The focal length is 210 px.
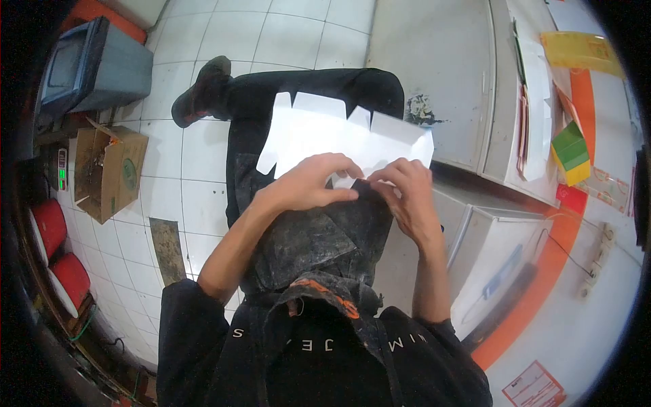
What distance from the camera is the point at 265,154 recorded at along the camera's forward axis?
383 mm

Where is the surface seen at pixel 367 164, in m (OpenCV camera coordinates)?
(0.068, -0.064, 0.384)

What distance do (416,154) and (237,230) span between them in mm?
341

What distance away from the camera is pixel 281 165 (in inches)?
15.22

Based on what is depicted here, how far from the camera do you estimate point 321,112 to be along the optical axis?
1.196ft

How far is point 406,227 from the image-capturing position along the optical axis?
300 millimetres

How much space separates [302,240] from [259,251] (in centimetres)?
9.0

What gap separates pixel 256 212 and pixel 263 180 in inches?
4.35

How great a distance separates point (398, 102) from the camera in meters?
0.362

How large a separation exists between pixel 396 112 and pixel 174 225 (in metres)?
1.204

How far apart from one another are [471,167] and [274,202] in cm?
37.2

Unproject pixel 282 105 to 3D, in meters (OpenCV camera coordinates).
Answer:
(-0.092, -0.176, 0.364)

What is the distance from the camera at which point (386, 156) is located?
377 mm

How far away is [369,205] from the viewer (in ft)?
1.254

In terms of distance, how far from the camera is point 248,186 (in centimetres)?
36.8

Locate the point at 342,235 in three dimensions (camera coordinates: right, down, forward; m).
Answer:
(0.019, 0.063, 0.353)

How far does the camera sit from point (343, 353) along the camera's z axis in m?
0.229

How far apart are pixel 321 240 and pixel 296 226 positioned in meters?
0.048
